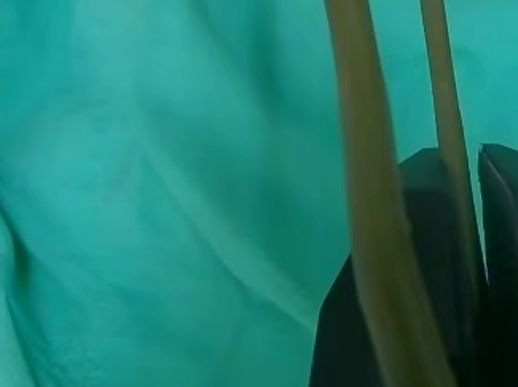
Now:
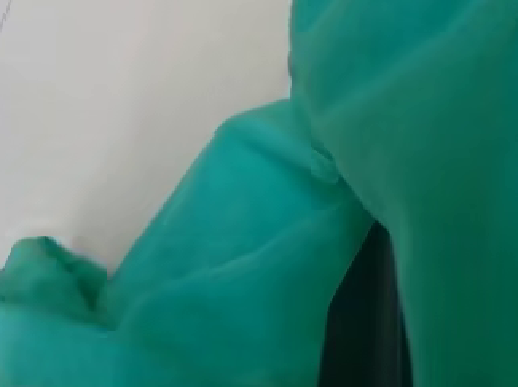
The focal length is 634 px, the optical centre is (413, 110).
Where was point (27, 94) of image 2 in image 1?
out of view
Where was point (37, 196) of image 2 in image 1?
out of view
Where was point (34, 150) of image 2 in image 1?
out of view
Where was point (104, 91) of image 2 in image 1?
out of view
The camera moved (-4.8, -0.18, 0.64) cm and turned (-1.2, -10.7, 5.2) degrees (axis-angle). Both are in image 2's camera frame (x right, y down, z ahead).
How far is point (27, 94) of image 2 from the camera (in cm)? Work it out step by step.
In image 1: out of view, so can't triangulate
Estimated depth ≈ 24.0 cm
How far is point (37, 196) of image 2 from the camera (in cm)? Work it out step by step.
In image 1: out of view, so can't triangulate
Estimated depth ≈ 22.0 cm
